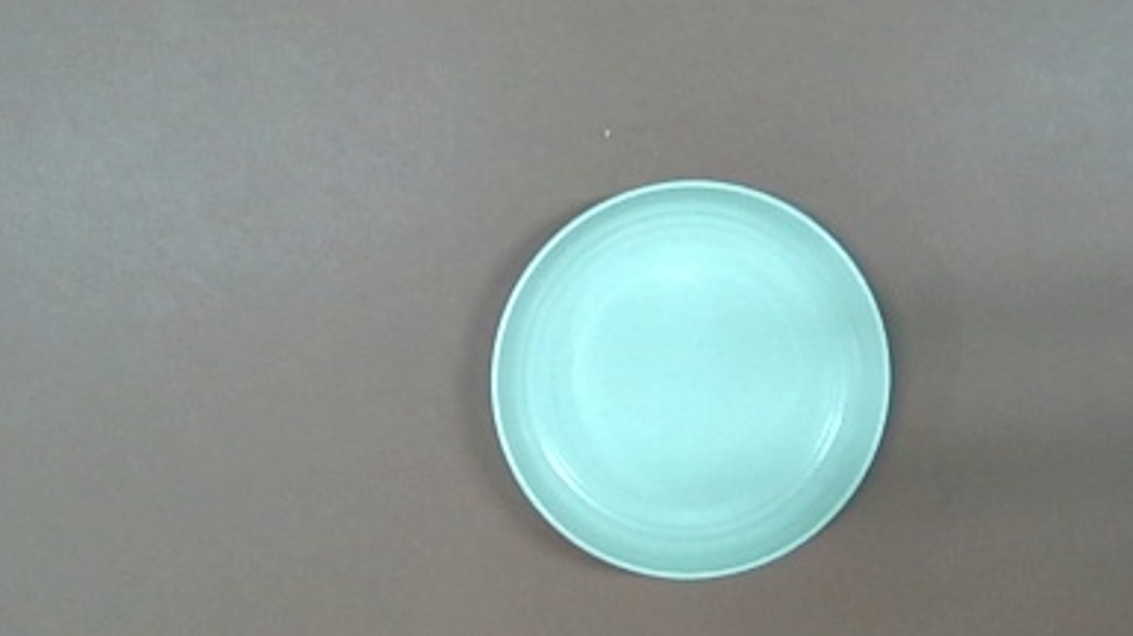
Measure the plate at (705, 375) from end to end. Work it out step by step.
True size: about 18.3 cm
Endpoints: (495, 418), (885, 340)
Size in pixels = sqrt((885 - 495)^2 + (418 - 340)^2) = 398 px
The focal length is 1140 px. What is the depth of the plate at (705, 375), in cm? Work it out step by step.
Distance = focal length * true size / size in pixels = 1140 * 18.3 / 398 = 52.4 cm
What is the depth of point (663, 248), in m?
0.531
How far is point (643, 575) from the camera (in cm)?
54.9
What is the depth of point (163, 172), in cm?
52.6
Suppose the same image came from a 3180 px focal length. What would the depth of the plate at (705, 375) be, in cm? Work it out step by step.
Distance = focal length * true size / size in pixels = 3180 * 18.3 / 398 = 146.2 cm
